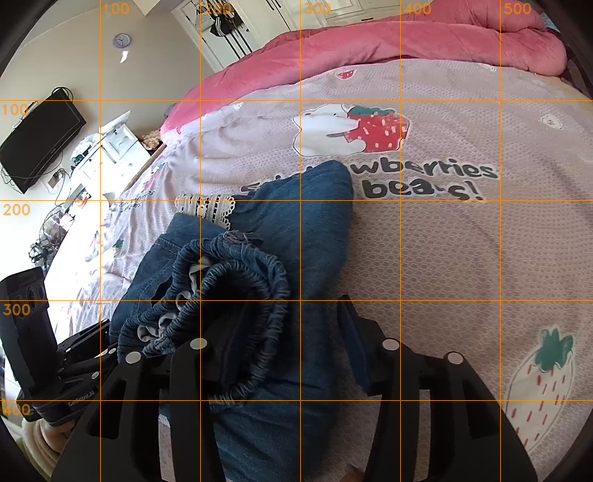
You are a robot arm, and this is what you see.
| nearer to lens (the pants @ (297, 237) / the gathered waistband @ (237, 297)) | gathered waistband |
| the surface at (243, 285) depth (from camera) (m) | 0.10 |
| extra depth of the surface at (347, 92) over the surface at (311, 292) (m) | 0.19 |
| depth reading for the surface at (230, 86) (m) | 0.53 |
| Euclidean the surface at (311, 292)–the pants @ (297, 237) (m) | 0.03 |
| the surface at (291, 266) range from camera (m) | 0.12 |
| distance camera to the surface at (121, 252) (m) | 0.34 |
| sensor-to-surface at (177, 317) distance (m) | 0.09 |
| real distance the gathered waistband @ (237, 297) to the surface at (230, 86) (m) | 0.67 |
